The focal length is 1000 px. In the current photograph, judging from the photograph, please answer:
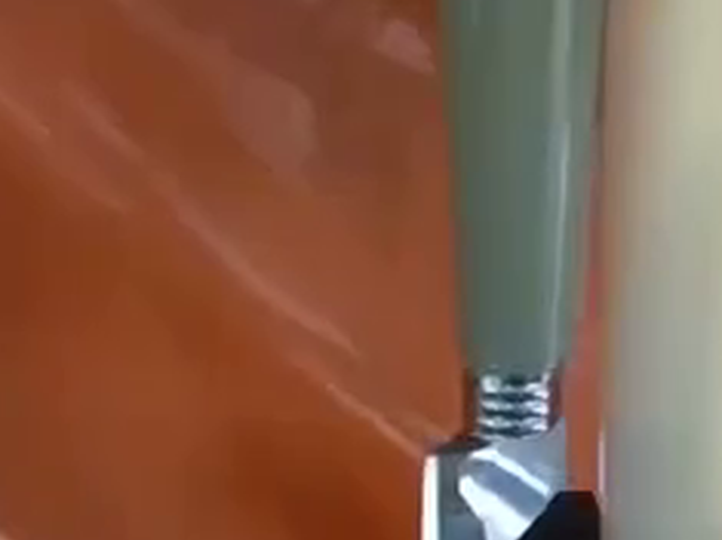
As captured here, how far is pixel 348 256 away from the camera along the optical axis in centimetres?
14.6

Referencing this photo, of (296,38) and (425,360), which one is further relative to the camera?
(425,360)

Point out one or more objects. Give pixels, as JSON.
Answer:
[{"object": "pale-handled knife", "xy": [662, 289]}]

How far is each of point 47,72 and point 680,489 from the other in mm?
96

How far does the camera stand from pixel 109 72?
133 mm

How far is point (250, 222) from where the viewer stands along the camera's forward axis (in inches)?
5.69

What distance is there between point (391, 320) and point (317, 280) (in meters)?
0.012

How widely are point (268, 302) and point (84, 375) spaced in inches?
1.32

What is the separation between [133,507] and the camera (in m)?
0.120

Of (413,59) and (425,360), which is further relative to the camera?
(425,360)

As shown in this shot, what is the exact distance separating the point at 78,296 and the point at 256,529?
1.42 inches

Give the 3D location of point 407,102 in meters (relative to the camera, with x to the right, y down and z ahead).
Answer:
(0.006, -0.021, 0.132)

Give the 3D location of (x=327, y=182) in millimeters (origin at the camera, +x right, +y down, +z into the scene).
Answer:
(-4, -11, 140)

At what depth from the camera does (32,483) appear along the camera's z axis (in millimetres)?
112

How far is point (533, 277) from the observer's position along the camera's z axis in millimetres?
99

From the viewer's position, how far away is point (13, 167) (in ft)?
0.431

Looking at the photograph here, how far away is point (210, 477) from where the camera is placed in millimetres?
131

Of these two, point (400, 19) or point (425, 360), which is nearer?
point (400, 19)
